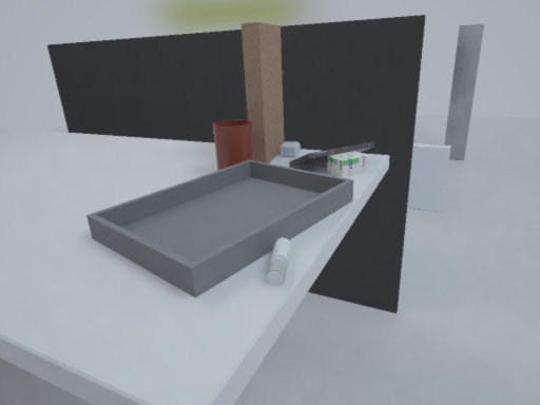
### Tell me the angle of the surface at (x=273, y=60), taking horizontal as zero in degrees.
90 degrees

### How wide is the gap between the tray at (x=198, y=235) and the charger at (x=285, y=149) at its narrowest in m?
0.123 m

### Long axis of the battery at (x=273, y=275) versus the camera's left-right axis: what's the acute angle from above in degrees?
81 degrees

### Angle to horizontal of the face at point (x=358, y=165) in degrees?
89 degrees

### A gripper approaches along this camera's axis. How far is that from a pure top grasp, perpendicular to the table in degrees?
68 degrees

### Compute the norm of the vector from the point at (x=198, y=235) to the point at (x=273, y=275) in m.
0.142 m

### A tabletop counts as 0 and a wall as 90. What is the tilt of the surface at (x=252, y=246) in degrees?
90 degrees

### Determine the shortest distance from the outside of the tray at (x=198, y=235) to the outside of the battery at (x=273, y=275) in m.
0.005 m

